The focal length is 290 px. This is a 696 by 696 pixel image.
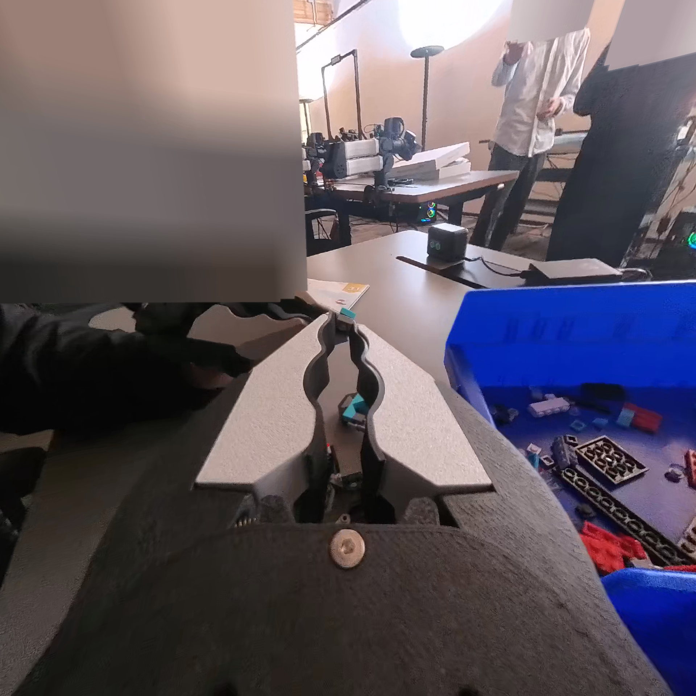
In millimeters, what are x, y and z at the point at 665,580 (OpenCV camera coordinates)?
(95, 69, 87)

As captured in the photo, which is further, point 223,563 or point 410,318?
point 410,318

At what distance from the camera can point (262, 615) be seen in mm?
43

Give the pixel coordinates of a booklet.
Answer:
(339, 293)

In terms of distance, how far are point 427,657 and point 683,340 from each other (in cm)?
36.1

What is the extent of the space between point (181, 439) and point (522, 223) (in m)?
4.223

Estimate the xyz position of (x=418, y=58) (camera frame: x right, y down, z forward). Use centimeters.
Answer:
(84.3, -348.3, 350.9)

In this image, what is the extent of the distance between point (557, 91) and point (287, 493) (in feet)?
8.998

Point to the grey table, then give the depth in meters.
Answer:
(395,263), 0.613 meters

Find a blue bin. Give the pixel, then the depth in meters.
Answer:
(564, 339), 0.268 meters

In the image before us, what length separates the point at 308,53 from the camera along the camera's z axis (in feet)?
16.321

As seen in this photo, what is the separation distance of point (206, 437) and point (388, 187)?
1.475 m

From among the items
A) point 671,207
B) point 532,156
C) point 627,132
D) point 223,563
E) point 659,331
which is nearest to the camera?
point 223,563

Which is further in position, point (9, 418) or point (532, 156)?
point (532, 156)

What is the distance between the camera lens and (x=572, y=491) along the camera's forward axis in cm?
20.6

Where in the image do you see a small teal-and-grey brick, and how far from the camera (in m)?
[346,313], 0.163 m

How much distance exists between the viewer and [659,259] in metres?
2.042

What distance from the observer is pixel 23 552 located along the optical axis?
20.9 cm

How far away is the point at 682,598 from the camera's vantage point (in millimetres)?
88

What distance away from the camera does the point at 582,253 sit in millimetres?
1554

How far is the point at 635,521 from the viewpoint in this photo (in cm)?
18.3
